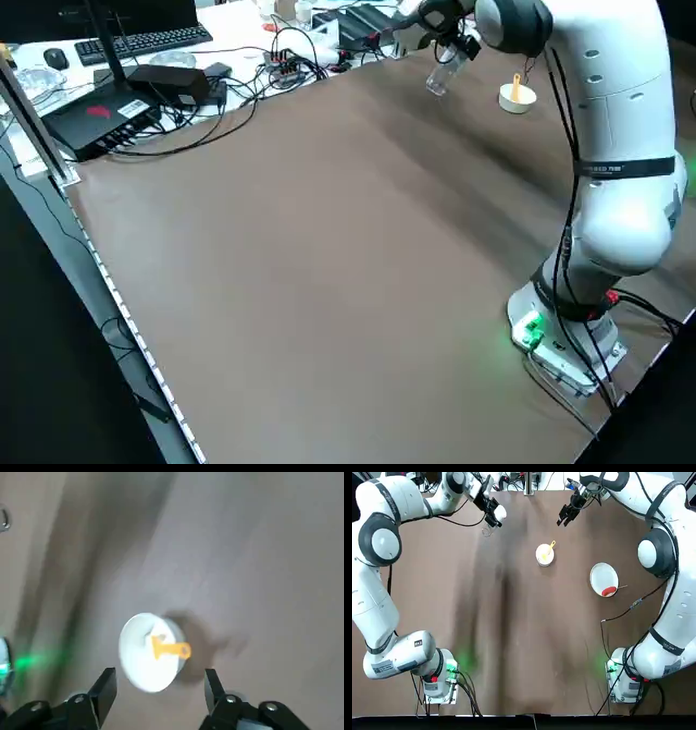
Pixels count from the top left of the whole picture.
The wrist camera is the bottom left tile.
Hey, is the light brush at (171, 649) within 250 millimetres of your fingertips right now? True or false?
true

